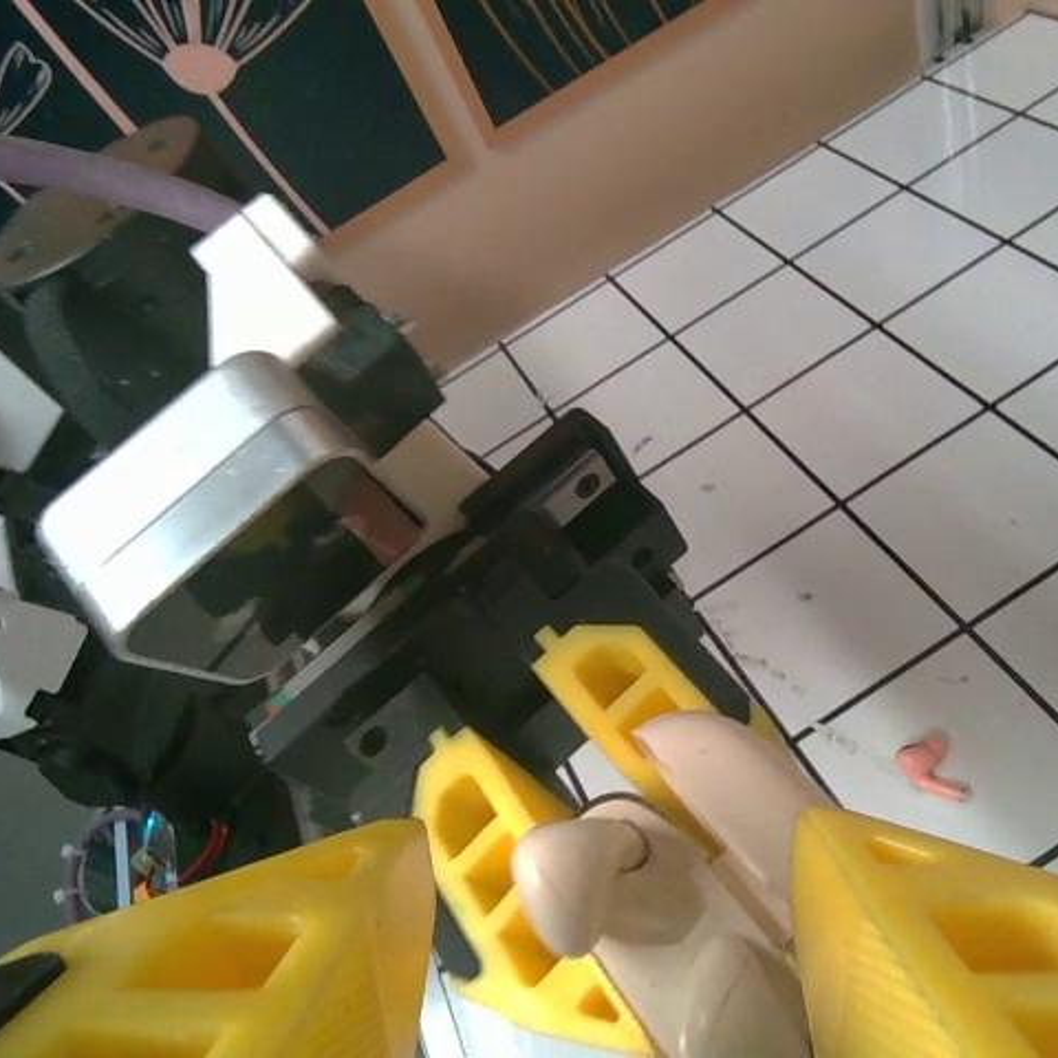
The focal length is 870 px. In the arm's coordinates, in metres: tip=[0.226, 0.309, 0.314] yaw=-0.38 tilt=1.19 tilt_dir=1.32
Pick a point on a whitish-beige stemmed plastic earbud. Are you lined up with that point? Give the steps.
Whitish-beige stemmed plastic earbud: pixel (567, 865)
Spot straight below the gripper: (672, 929)
Error right in the picture ≈ -0.009 m
Error up in the picture ≈ 0.004 m
Picture right, in the arm's axes = (cos(yaw), sin(yaw)) = (cos(-0.38), sin(-0.38)) = (0.929, -0.371)
Picture up, in the arm's axes = (-sin(yaw), cos(yaw)) = (0.371, 0.929)
Move = error right * picture right + error up * picture up = -0.009 * (0.929, -0.371) + 0.004 * (0.371, 0.929) = (-0.007, 0.007) m
New position = tip + move = (0.226, 0.309) + (-0.007, 0.007) = (0.219, 0.316) m
Length of the move = sqrt((-0.007)^2 + 0.007^2) = 0.010 m
Lined up (within 0.02 m)? 0.010 < 0.02, so yes
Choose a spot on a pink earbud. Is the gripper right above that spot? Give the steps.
Pink earbud: pixel (920, 759)
Spot straight below the gripper: (672, 929)
Error right in the picture ≈ 0.050 m
Error up in the picture ≈ 0.137 m
Picture right, in the arm's axes = (cos(yaw), sin(yaw)) = (cos(-0.38), sin(-0.38)) = (0.929, -0.371)
Picture up, in the arm's axes = (-sin(yaw), cos(yaw)) = (0.371, 0.929)
Move = error right * picture right + error up * picture up = 0.050 * (0.929, -0.371) + 0.137 * (0.371, 0.929) = (0.097, 0.109) m
New position = tip + move = (0.226, 0.309) + (0.097, 0.109) = (0.323, 0.418) m
Length of the move = sqrt(0.097^2 + 0.109^2) = 0.146 m
Lined up (within 0.02 m)? 0.146 >= 0.02, so no
